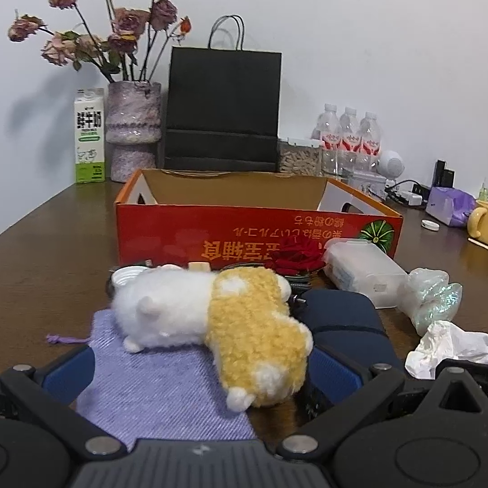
Vertical direction of the plush toy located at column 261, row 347 from the red box located at column 221, row 219 in the frame: down
If the red box located at column 221, row 219 were picked up and set down at the red flower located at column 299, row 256, it would have traveled across the image to the right.
For the red flower located at column 299, row 256 to end up where the plush toy located at column 261, row 347 is, the camera-frame move is 2.2 in to the left, 2.0 in down and 4.8 in back.
Against the red box located at column 221, row 219, in depth from the camera, the plush toy is closer.
